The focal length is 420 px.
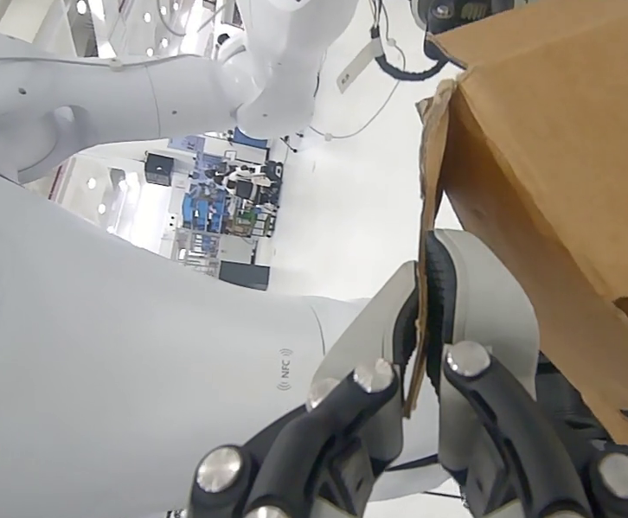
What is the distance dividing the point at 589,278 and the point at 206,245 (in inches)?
221.00

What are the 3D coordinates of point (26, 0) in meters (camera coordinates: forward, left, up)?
(4.766, 2.985, 2.693)

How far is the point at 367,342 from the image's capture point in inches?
3.81

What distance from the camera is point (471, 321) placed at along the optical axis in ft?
0.301

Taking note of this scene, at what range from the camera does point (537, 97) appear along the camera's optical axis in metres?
0.105

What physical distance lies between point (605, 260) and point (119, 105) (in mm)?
465

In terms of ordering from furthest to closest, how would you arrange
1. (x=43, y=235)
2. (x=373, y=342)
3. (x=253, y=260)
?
(x=253, y=260), (x=43, y=235), (x=373, y=342)

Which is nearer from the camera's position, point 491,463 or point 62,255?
point 491,463

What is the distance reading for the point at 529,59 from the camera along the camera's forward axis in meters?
0.108

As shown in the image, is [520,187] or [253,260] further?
[253,260]

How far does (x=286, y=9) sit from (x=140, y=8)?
653.5cm

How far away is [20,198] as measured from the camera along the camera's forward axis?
0.347 meters

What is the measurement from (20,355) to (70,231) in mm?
103

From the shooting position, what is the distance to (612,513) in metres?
0.054

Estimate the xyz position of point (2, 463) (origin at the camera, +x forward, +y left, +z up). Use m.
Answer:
(0.283, 0.189, -0.125)

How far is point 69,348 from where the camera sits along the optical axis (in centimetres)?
31.6

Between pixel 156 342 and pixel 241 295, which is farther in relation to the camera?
pixel 241 295

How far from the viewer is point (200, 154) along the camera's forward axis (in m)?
5.688

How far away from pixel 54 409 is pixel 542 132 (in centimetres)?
33.1

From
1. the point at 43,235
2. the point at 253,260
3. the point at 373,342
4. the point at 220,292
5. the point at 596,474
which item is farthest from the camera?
the point at 253,260

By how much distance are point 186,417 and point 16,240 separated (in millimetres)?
173

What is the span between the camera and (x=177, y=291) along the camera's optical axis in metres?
0.387

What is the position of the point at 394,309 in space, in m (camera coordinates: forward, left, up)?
(0.103, -0.021, -0.012)
